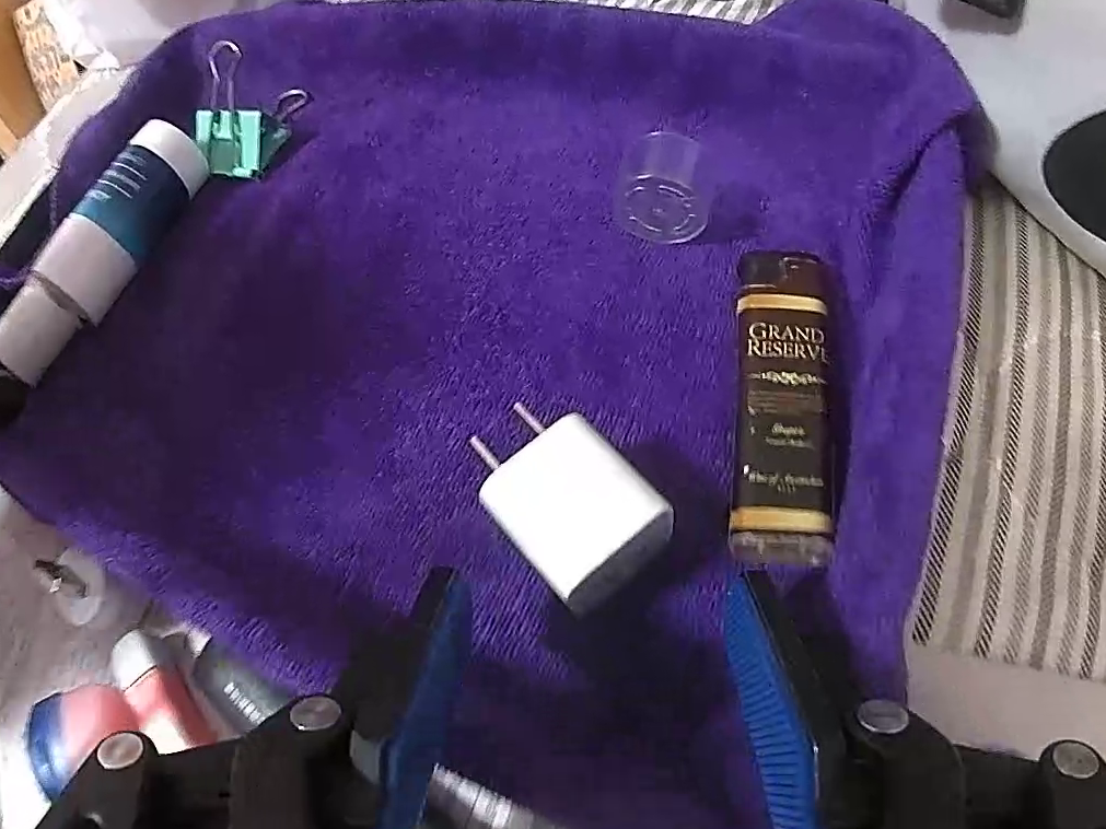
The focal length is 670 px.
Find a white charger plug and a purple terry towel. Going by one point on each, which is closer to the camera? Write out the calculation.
White charger plug: pixel (563, 499), depth ≈ 12.7 cm
Purple terry towel: pixel (254, 439), depth ≈ 17.0 cm
Compare the depths: 12.7 < 17.0
Closer to the camera: white charger plug
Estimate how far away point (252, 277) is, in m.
0.197
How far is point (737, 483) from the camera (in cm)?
14.3
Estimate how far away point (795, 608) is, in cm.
13.2
